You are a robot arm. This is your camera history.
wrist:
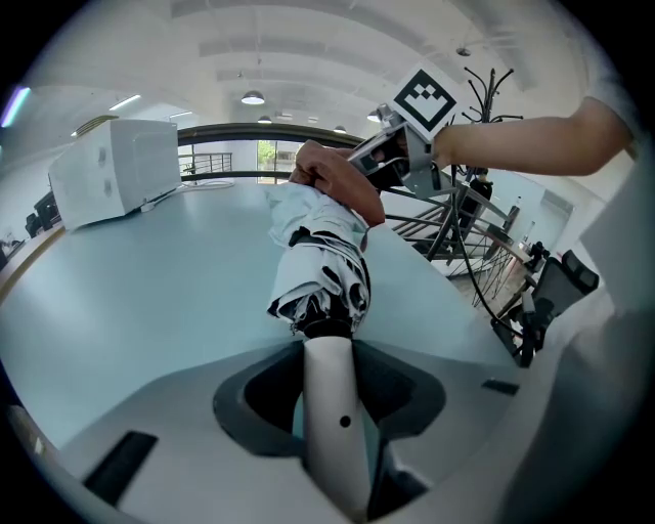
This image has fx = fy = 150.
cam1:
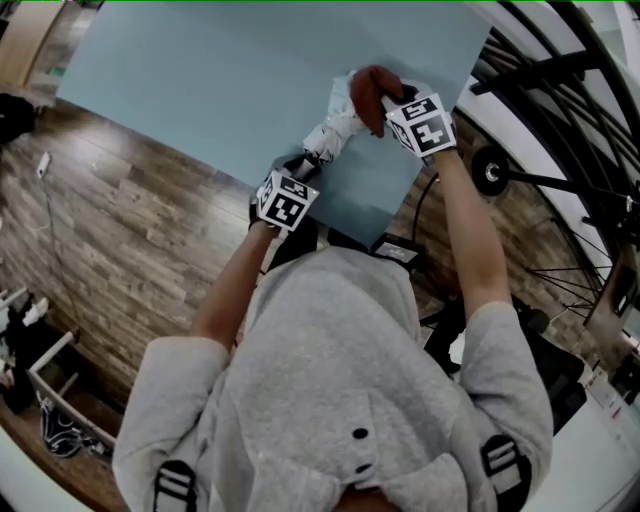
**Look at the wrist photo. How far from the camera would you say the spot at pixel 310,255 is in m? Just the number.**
0.102

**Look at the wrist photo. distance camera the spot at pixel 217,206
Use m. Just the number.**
0.325

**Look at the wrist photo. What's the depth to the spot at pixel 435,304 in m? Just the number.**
0.165

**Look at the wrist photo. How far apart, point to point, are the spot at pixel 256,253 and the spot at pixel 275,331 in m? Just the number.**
0.119

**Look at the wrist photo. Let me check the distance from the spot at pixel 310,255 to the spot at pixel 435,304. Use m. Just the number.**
0.168

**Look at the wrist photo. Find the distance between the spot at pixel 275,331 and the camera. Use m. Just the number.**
0.116

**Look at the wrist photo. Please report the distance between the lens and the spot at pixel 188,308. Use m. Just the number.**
0.112

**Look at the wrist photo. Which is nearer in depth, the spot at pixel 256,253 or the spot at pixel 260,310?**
spot at pixel 260,310

